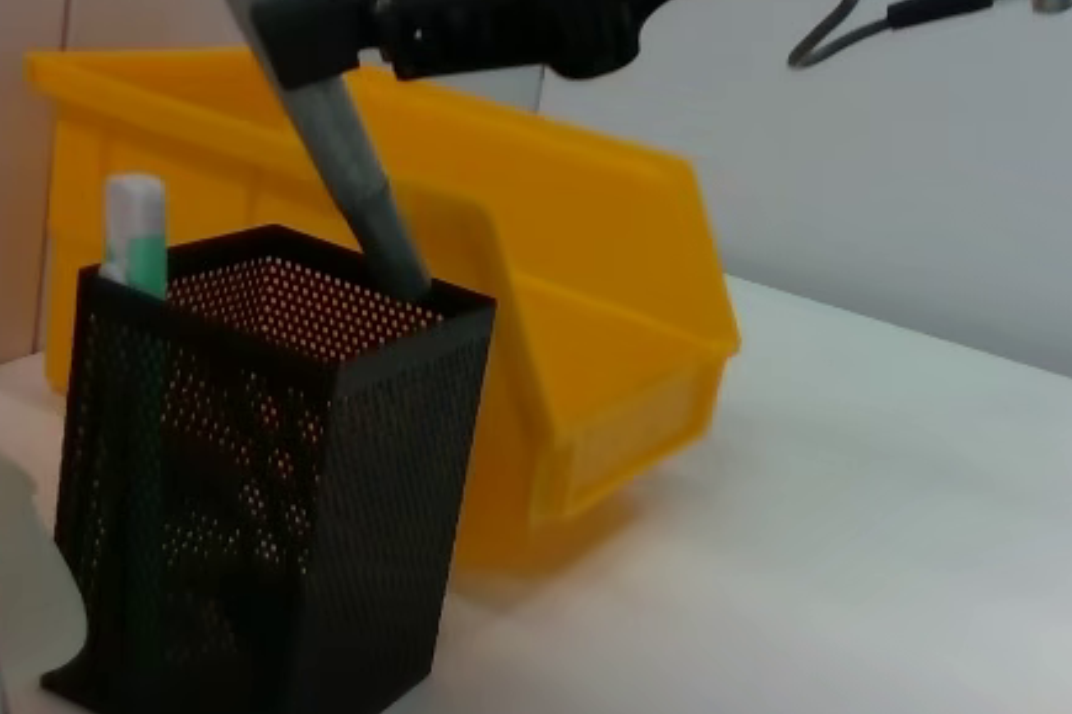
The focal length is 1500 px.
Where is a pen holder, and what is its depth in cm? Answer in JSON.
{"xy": [269, 432], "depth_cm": 32.8}
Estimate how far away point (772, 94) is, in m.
0.876
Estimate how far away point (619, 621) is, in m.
0.463
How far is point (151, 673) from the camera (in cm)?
35.7
